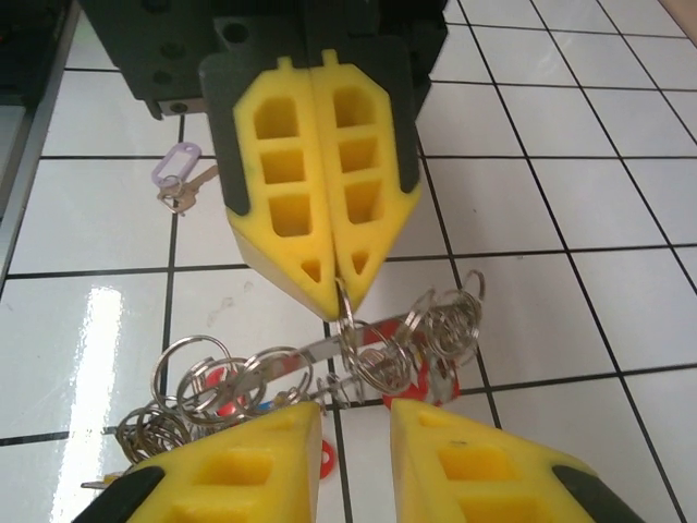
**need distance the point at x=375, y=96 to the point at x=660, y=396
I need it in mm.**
307 mm

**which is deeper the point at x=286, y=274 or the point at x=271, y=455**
The point at x=286, y=274, it's more distant.

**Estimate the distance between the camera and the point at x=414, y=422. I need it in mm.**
About 79 mm from the camera.

